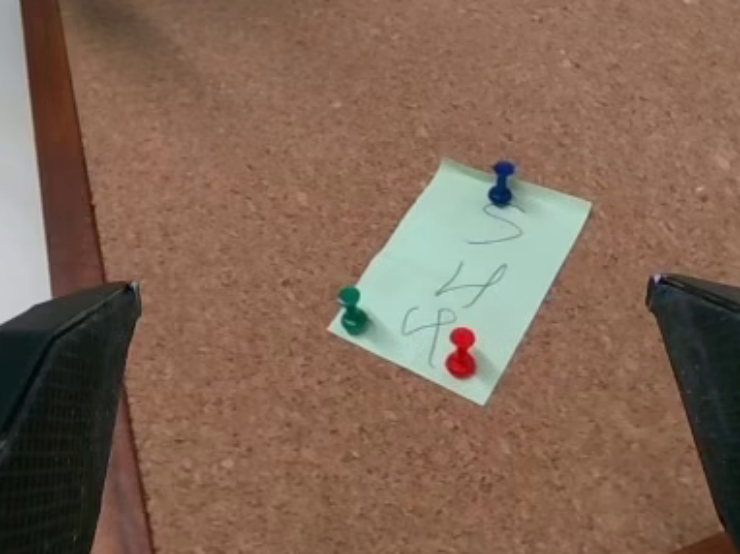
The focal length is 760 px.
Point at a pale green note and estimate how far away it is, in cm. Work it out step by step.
Position in the image: (467, 279)
Edges: (394, 231), (537, 309)
Span in the image = sqrt((537 - 394)^2 + (309 - 231)^2) = 163 px
Real span: about 5.0 cm
Distance from the camera = focal length * real span / span in the image = 760 * 5.0 / 163 = 23.3 cm
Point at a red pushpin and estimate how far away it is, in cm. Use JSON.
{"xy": [463, 345], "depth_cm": 19.9}
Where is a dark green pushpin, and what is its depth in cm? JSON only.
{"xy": [353, 303], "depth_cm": 21.2}
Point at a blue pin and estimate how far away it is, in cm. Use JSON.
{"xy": [502, 177], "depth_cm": 23.6}
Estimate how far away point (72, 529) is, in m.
0.08
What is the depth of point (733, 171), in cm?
23.4
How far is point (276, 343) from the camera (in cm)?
22.3
